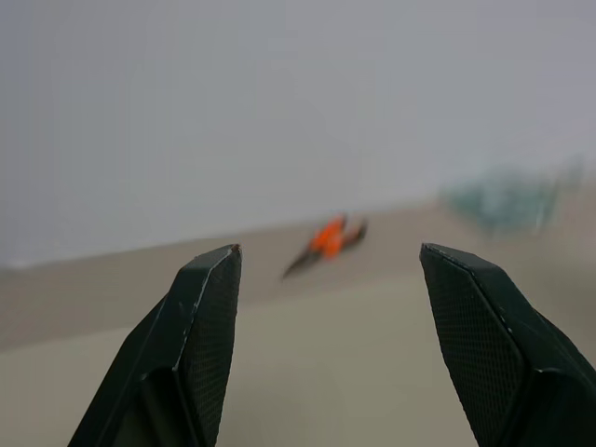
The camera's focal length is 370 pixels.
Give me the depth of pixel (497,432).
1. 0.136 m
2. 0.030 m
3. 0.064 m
3
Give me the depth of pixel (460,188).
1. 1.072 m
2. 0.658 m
2
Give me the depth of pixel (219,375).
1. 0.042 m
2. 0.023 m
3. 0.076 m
3
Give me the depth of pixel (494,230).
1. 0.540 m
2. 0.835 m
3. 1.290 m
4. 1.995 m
1
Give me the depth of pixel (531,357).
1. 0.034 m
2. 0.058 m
2
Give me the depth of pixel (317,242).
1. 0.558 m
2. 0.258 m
1
